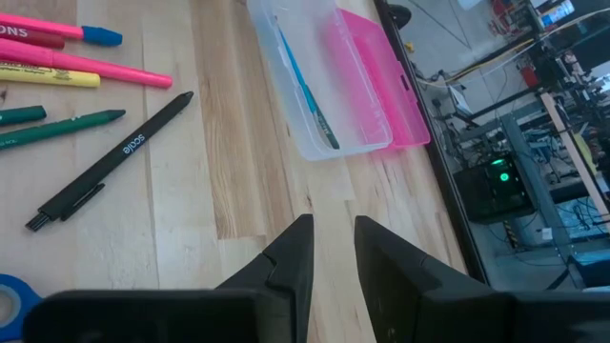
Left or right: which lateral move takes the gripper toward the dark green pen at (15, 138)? Left
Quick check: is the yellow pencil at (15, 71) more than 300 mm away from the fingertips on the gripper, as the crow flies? No
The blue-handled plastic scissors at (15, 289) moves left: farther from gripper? Yes
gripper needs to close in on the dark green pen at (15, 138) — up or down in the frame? Up
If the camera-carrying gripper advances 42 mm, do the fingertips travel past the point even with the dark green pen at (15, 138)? No
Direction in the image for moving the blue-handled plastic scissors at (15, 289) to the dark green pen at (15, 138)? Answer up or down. Up
